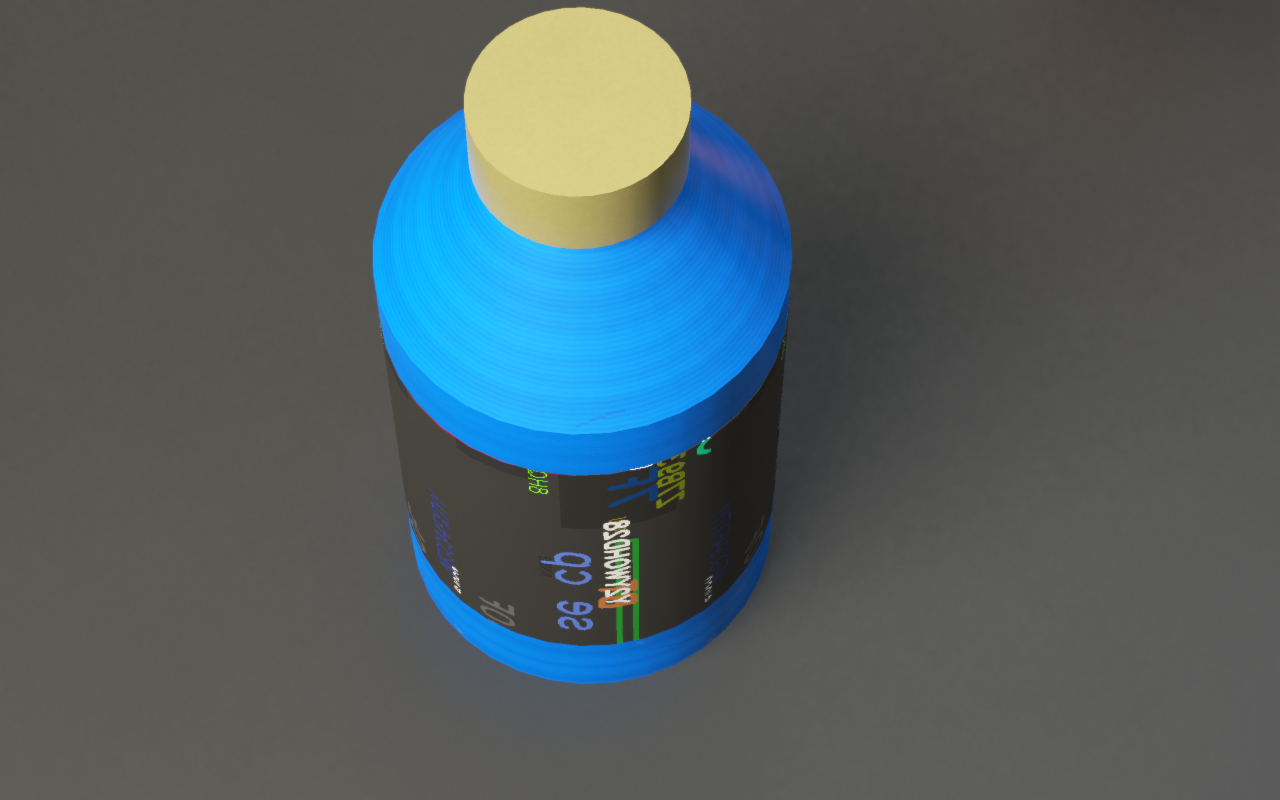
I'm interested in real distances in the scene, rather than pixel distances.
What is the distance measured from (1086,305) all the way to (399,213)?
148 mm

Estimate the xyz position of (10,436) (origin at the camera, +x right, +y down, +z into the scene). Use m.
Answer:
(-0.106, 0.006, 0.533)

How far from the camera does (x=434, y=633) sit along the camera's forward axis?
0.515m

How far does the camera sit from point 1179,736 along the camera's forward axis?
0.507 meters

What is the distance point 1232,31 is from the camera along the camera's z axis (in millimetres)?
573

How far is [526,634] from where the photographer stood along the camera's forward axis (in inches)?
19.61

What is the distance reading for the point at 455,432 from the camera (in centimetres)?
44.9

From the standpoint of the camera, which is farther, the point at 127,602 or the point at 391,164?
the point at 391,164

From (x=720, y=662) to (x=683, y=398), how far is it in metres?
0.087

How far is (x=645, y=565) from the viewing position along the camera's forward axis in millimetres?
475

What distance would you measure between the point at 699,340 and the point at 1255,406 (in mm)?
139

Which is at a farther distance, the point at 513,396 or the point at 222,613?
the point at 222,613

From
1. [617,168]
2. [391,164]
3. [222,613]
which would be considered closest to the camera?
[617,168]

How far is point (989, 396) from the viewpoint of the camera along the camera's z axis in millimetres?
536

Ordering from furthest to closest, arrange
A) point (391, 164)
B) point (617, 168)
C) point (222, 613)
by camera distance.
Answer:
1. point (391, 164)
2. point (222, 613)
3. point (617, 168)

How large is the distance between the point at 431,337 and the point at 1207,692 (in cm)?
15.1

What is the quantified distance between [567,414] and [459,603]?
0.255 feet

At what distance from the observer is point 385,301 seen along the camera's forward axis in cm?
44.5

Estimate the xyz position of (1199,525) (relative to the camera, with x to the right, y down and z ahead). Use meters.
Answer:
(0.093, 0.021, 0.525)

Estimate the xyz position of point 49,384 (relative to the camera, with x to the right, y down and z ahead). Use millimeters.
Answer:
(-100, -3, 538)

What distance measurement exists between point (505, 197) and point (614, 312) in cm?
2.4

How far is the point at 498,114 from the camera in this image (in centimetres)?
41.6

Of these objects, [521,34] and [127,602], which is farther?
[127,602]
